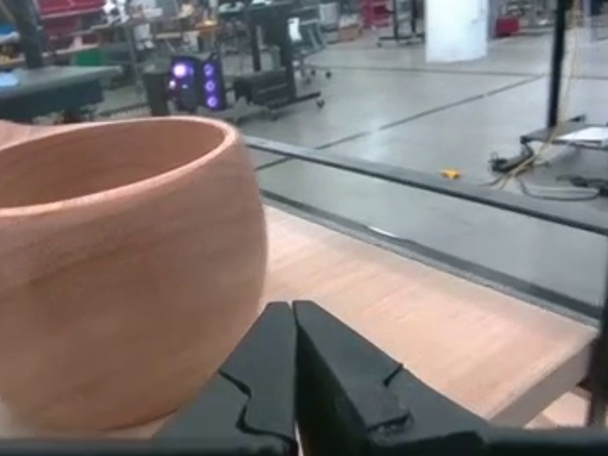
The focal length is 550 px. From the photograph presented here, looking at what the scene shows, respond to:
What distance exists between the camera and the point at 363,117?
4057 mm

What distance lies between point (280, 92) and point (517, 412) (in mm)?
4345

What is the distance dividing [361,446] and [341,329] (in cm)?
2.7

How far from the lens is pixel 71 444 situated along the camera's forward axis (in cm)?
3.4

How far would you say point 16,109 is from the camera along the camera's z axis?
3.119ft

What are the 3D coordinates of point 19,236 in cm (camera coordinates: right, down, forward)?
(-5.7, 0.2, 10.4)

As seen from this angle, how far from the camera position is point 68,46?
513.4 cm

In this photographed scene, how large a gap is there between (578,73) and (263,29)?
2.309 metres

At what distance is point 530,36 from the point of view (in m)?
5.892

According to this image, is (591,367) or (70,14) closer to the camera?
(591,367)

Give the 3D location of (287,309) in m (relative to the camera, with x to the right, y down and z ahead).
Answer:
(-0.003, 0.015, 0.100)

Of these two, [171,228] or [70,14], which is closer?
[171,228]

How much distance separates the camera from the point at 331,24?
5.439 meters

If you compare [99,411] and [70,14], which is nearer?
[99,411]

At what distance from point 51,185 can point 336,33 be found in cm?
563.0

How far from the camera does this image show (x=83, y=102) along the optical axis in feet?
3.476

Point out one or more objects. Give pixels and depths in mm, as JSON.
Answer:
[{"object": "wooden cup", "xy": [88, 273], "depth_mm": 108}]

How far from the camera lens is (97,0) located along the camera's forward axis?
16.381 ft
